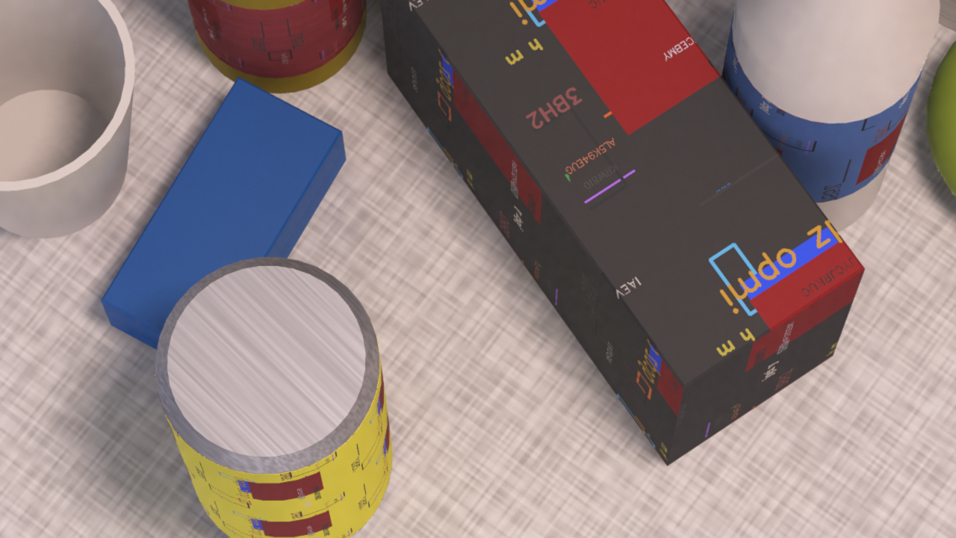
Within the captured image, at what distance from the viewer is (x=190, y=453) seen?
3.060 feet

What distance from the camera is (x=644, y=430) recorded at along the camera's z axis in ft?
3.400

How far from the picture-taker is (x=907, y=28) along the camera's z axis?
3.006 feet

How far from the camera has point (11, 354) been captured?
3.448ft

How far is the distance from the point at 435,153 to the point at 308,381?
0.558 ft

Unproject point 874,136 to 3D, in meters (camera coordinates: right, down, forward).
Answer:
(0.122, -0.041, 0.974)

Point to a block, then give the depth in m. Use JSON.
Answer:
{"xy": [227, 205], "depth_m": 1.035}

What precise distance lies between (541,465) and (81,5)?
0.694ft

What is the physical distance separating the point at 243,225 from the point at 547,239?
10.5 cm

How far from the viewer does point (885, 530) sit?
103.1cm

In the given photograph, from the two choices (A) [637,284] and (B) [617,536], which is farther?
(B) [617,536]

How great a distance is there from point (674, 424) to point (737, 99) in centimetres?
10.4

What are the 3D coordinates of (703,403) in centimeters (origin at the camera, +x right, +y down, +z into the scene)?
(7.0, 4.2, 98.2)

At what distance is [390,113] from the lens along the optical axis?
1.076 meters

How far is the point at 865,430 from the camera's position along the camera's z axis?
1.041 metres

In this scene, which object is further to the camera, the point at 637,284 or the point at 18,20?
the point at 18,20

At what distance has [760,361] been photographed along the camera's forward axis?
98.1 cm
